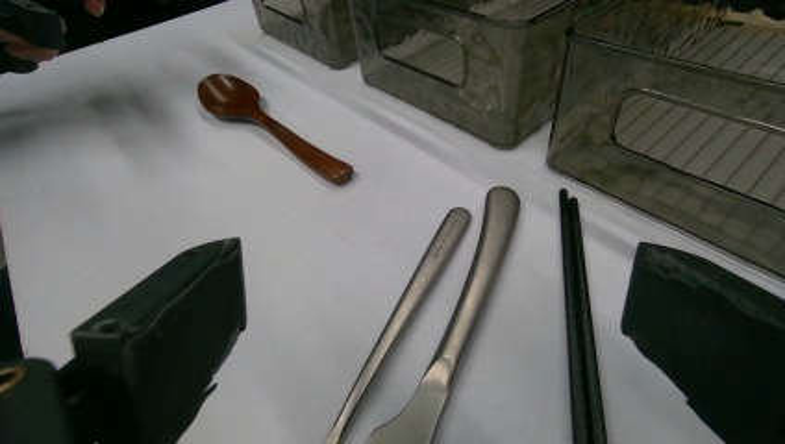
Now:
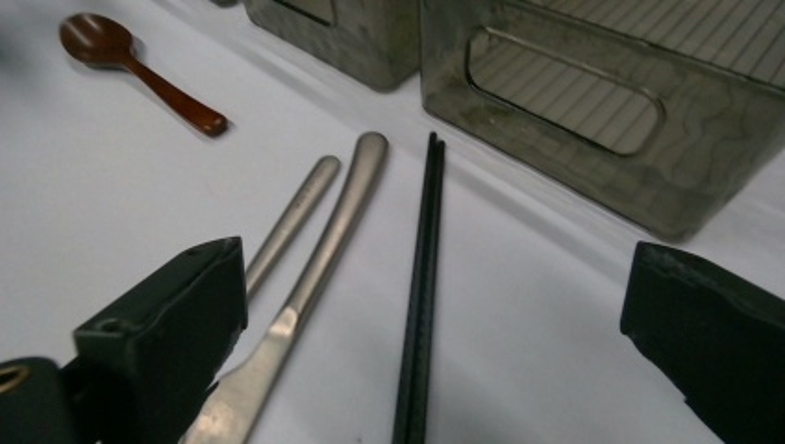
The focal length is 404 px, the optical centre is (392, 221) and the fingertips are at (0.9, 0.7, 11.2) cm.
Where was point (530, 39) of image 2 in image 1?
[697, 100]
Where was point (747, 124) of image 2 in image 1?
out of view
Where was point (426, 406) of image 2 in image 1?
out of view
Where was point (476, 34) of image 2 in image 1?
[630, 95]
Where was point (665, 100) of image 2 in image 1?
out of view
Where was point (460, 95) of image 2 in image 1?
[592, 153]
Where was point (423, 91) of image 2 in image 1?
[549, 149]
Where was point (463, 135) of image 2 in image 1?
[592, 193]
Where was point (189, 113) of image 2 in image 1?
[317, 162]
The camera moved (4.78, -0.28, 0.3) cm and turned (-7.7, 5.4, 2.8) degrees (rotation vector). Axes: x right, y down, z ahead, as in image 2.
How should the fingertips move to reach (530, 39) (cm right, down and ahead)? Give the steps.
Match in image 1: (697, 100)
Lens distortion: small
Corrected for the turn = (697, 100) rotated by (7.7, -5.4, -2.8) degrees = (647, 34)
Shift in x = 647 - 530 = 117 px
Pixels from centre = 647 - 392 = 255 px
Depth = (focal length * move right - pixels from centre * move ahead) / shift = (404 * 4.78 - 255 * 0.3) / 117 = (1931.12 - 76.5) / 117 = 1854.62 / 117 = 15.9 cm
Right of the camera = (x - centre x) * depth / focal length = (530 - 392) * 15.9 / 404 = 5.4 cm
Down from the camera = (y - centre y) * depth / focal length = (39 - 221) * 15.9 / 404 = -7.2 cm
From the fingertips = (right, down, depth) - fingertips = (5.4, -7.2, 15.9) - (0.9, 0.7, 11.2) = (4.5, -7.9, 4.7) cm
Between the fingers? no
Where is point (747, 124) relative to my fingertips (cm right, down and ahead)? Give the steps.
Match in image 1: out of view, so can't triangulate
Estimated depth: about 12.1 cm
Right of the camera = (x - centre x) * depth / focal length = (747 - 392) * 12.1 / 404 = 10.6 cm
Down from the camera = (y - centre y) * depth / focal length = (124 - 221) * 12.1 / 404 = -2.9 cm
From the fingertips = (right, down, depth) - fingertips = (10.6, -2.9, 12.1) - (0.9, 0.7, 11.2) = (9.7, -3.6, 0.9) cm
Between the fingers? no
